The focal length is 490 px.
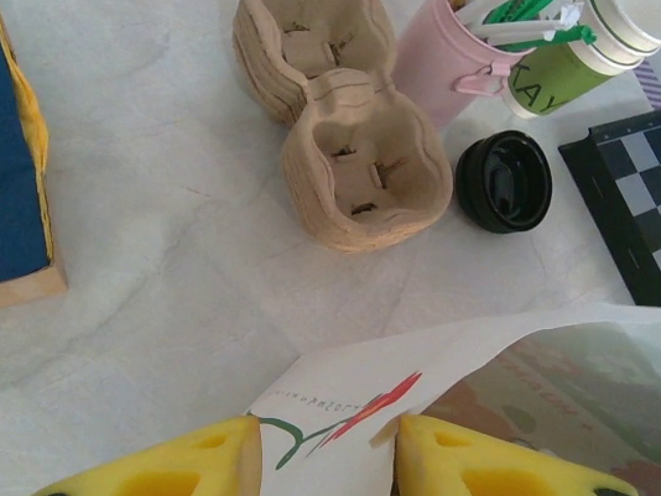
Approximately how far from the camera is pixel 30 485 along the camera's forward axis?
274 millimetres

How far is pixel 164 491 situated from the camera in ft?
0.229

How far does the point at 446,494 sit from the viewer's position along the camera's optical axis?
2.44 inches

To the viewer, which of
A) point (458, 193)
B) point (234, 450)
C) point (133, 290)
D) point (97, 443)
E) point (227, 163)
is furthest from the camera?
point (458, 193)

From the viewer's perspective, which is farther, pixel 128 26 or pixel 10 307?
pixel 128 26

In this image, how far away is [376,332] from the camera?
15.15 inches

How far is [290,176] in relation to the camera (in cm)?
33.7

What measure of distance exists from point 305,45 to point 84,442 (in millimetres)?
321

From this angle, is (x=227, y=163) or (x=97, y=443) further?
(x=227, y=163)

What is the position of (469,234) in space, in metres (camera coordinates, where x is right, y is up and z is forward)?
(0.128, 0.012, 0.449)

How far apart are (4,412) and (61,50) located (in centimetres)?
25.9

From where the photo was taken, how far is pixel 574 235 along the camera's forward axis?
19.67 inches

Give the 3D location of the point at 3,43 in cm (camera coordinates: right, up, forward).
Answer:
(-20.6, 12.9, 30.3)

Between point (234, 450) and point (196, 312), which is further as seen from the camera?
point (196, 312)

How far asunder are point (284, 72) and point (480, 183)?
0.193 meters

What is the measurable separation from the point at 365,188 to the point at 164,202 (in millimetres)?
150

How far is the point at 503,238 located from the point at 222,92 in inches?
11.28

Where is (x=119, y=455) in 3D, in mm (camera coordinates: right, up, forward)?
(-131, -129, 295)

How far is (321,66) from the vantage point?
384 millimetres

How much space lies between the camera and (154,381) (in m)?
0.315

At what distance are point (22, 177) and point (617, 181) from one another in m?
0.513

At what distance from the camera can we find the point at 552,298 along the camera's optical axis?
0.463 meters

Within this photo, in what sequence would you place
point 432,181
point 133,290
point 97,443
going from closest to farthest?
point 97,443 → point 133,290 → point 432,181
